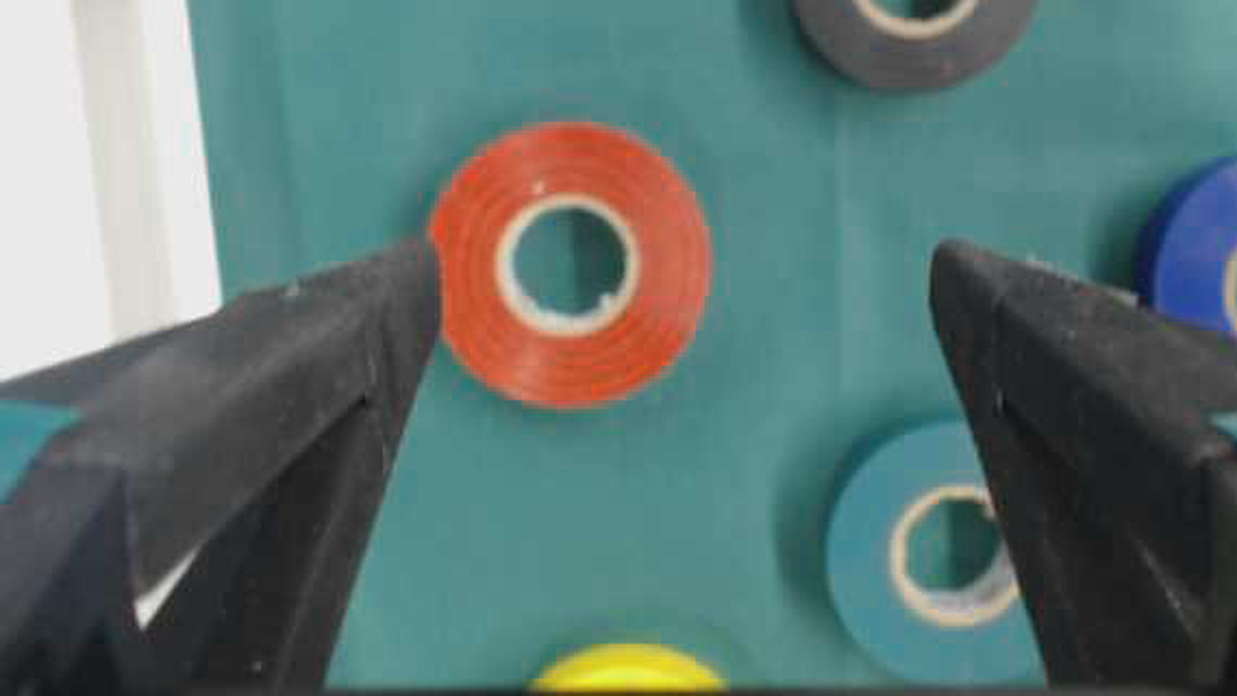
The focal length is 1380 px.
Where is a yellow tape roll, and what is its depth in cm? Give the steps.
Pixel: (616, 666)
Endpoints: (548, 668), (709, 668)
Size in the image = 709 − 548 = 161 px
Physical size ≈ 4.4 cm
Depth = focal length × physical size ÷ size in the image = 1380 × 4.4 ÷ 161 = 37.7 cm
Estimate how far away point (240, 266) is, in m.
0.378
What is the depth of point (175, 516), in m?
0.094
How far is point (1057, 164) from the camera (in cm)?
38.6
